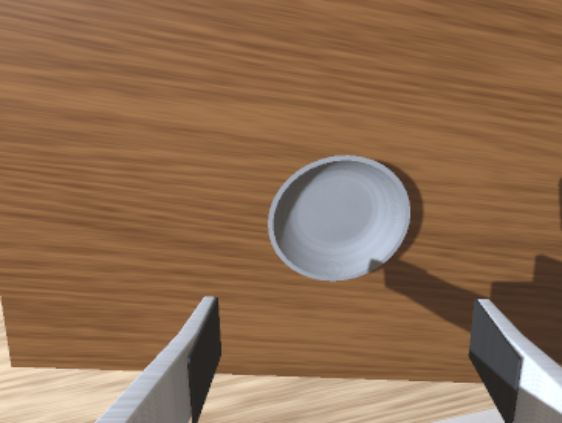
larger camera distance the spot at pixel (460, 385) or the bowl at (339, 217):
spot at pixel (460, 385)
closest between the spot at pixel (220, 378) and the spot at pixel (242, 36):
spot at pixel (242, 36)
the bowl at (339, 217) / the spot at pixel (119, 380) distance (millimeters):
204
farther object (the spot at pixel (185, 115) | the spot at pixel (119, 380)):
spot at pixel (119, 380)
